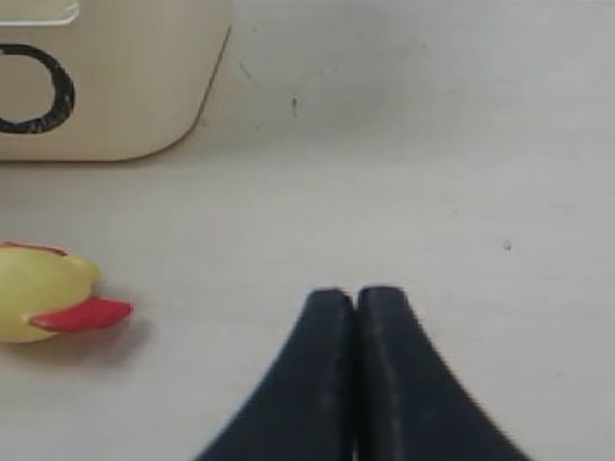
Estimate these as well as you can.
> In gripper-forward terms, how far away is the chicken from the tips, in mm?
203
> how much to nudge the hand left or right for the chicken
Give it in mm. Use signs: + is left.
138
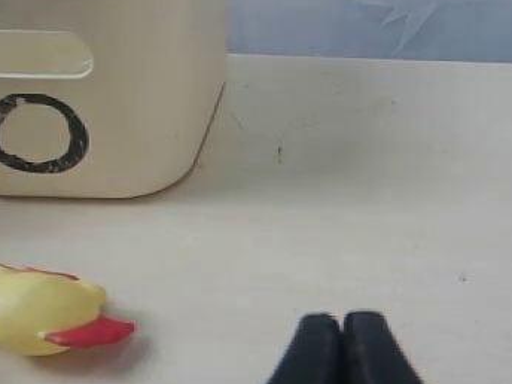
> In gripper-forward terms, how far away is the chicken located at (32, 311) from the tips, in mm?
203
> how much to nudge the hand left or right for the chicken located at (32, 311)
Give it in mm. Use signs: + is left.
143
